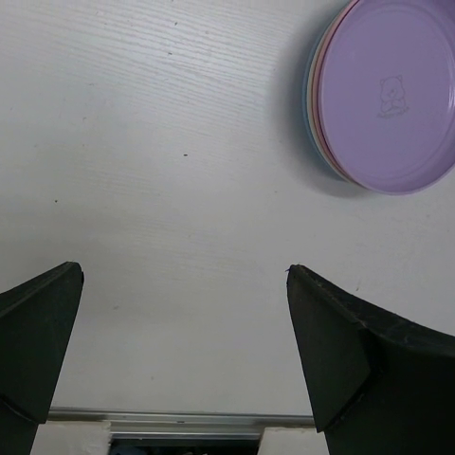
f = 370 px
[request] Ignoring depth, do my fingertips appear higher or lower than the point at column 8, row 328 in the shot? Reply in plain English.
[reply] The fingertips are higher in the shot.
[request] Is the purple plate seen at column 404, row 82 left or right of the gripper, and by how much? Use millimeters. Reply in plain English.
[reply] 226 millimeters to the right, roughly.
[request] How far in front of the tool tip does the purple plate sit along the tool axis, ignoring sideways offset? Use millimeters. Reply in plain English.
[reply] 292 millimeters from the fingertips.
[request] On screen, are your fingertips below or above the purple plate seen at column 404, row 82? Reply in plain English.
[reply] The fingertips appear below the purple plate seen at column 404, row 82 in the picture.
